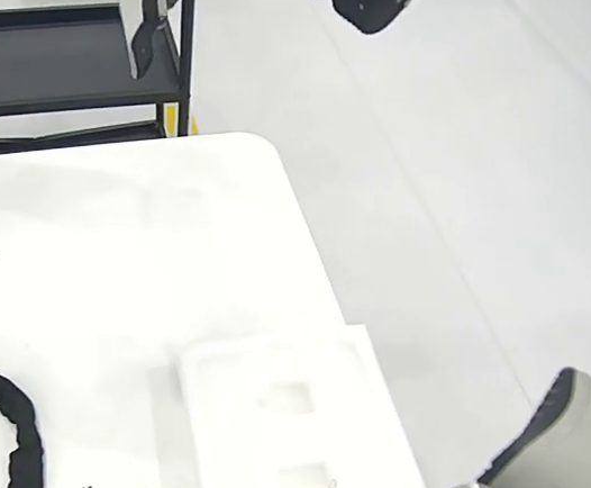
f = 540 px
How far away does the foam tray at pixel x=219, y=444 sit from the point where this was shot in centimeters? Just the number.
47.4
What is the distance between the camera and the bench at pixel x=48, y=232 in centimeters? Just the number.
63.1
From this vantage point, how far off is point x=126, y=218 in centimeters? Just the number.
66.9
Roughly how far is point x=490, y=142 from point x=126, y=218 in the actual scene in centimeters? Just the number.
170.5
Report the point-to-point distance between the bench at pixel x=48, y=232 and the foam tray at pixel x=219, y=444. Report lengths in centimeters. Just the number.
34.5
